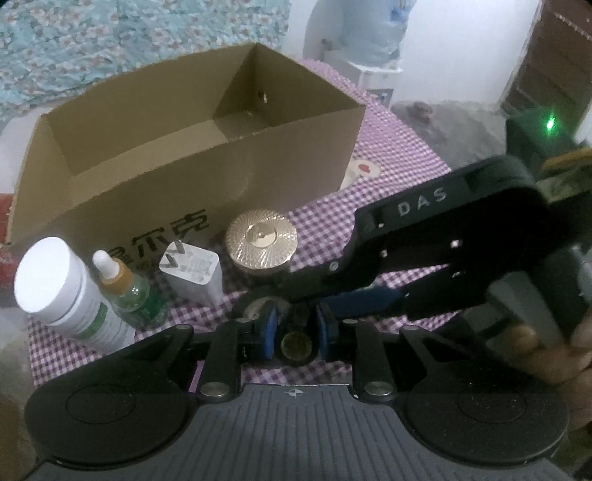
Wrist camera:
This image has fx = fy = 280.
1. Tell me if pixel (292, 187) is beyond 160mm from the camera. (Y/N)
Y.
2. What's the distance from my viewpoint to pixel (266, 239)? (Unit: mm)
I'd estimate 204mm.
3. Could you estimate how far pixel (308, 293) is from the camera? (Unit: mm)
Depth: 145mm.
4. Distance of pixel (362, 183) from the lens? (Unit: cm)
Around 31.2cm.
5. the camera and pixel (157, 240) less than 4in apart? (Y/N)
N.
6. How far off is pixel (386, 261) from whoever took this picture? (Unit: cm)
Approximately 11.7cm.
